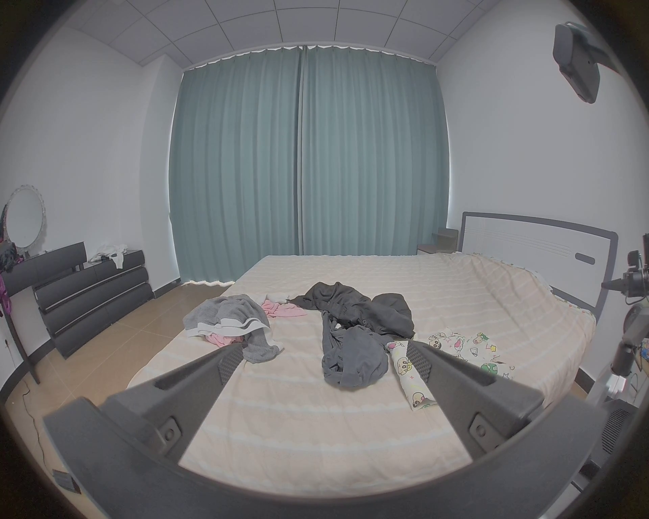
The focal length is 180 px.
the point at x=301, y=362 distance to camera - 1.3 feet
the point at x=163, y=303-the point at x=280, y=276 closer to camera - the point at x=280, y=276
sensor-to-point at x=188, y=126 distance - 4.7 feet
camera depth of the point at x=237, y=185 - 5.5 feet
